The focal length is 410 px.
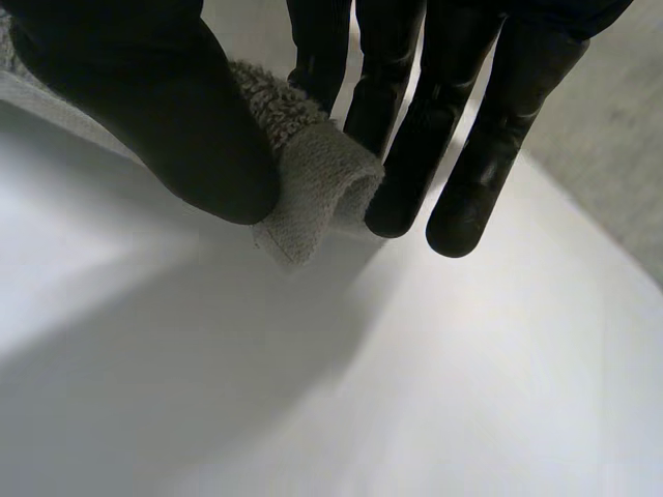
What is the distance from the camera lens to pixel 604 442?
0.254 metres

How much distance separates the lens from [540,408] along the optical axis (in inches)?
9.46

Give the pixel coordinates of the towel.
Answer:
(311, 181)

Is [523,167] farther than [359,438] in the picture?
Yes

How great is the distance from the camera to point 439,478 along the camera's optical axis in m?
0.185

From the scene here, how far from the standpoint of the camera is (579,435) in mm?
245

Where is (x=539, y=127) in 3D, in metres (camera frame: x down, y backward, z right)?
(-0.159, -0.551, 0.287)

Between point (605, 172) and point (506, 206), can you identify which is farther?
point (605, 172)

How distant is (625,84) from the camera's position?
487 millimetres

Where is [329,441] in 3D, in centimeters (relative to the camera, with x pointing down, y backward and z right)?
(8.3, -17.2, 0.1)

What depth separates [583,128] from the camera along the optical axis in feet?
1.723

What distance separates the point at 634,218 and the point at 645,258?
57 mm

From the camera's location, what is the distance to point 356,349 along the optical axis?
0.678 feet

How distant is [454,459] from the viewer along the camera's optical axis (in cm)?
19.5

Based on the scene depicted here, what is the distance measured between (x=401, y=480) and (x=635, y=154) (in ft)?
1.743

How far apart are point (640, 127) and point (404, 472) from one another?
53.0 centimetres

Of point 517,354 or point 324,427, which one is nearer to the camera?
point 324,427

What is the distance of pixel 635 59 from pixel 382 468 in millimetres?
548
